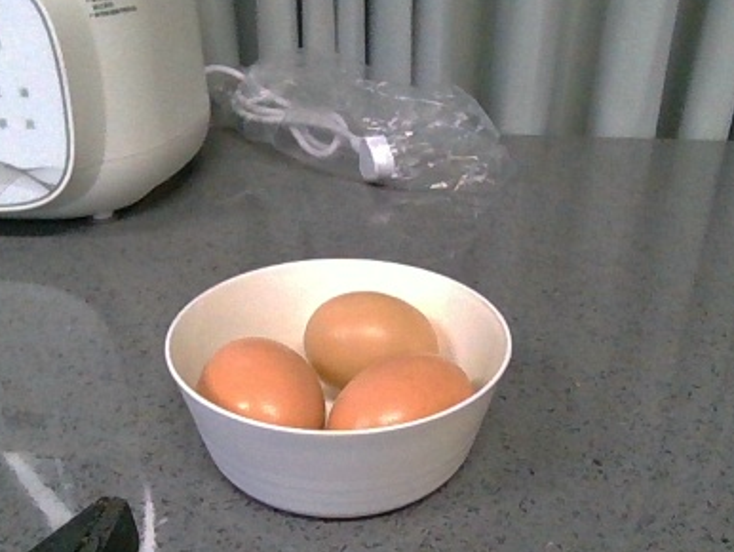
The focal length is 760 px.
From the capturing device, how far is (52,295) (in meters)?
0.39

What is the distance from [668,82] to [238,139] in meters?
0.38

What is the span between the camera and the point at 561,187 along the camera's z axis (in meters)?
0.55

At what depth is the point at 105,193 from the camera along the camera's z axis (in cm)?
45.6

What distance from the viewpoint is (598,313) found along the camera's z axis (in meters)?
0.38

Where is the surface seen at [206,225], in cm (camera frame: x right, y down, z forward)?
(-10.0, -3.1, 47.7)

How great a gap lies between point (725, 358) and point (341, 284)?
6.96 inches

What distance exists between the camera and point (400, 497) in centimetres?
23.8

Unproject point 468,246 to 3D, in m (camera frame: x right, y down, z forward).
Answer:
(0.060, -0.017, 0.454)

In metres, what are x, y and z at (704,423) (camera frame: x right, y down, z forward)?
(0.133, 0.058, 0.293)

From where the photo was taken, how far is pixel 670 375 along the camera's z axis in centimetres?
32.5

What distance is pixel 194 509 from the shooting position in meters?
0.25

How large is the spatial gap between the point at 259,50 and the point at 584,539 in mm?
542

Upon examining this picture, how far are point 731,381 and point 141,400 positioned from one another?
0.25 m

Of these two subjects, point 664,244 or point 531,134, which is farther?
point 531,134

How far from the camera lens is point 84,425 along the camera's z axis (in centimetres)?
28.9

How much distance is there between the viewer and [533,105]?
682mm

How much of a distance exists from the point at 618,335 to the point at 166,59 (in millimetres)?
311

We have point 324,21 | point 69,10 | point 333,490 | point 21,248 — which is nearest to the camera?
point 333,490

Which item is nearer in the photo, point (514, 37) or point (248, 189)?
point (248, 189)

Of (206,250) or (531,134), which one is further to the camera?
(531,134)

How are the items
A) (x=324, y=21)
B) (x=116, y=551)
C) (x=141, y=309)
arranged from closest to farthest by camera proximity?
(x=116, y=551), (x=141, y=309), (x=324, y=21)

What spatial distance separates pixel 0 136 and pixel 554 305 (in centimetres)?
30.8
